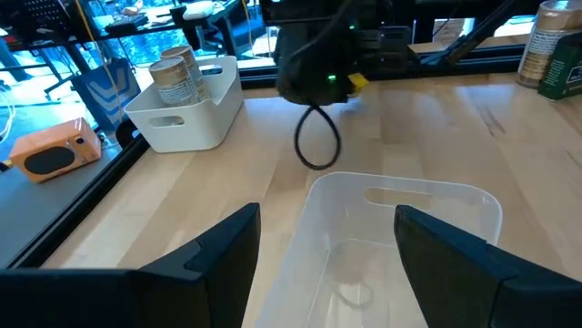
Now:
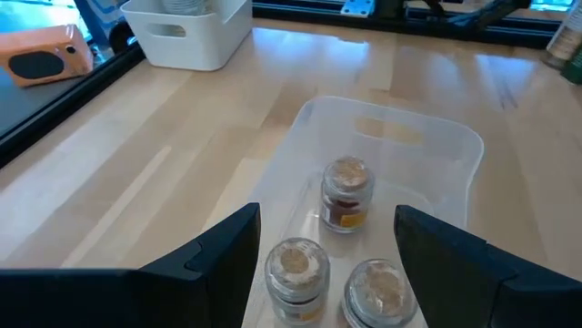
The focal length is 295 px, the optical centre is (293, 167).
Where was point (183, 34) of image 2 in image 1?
[181, 121]
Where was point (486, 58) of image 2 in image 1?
[464, 89]
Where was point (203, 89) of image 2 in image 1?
[206, 168]
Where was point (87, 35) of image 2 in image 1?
[94, 124]
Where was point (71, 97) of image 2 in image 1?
[86, 198]
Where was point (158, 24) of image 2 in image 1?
[158, 117]
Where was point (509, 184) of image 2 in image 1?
[517, 212]
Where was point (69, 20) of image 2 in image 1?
[77, 114]
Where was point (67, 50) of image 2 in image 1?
[77, 141]
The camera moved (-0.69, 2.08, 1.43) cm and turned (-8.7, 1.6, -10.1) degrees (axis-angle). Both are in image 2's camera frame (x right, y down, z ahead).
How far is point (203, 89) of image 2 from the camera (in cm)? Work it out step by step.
Match in image 1: (206, 168)
Lens distortion: small
Corrected for the turn = (206, 168) rotated by (8.7, -1.6, 10.1) degrees = (201, 106)
Shift in y = 106 - 89 = 17 px
Pixels from centre = 106 - 167 = -61 px
Depth = (focal length × move down - pixels from centre × move ahead) / shift = (295 × 2.08 - (-61) × 1.43) / 17 = (613.6 - (-87.23)) / 17 = 700.83 / 17 = 41.2 cm
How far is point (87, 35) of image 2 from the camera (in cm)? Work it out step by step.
Match in image 1: (94, 124)
Lens distortion: small
Corrected for the turn = (94, 124) rotated by (8.7, -1.6, 10.1) degrees = (88, 38)
Shift in y = 38 - 35 = 3 px, too small to triangulate
Depth by eye ≈ 246.4 cm
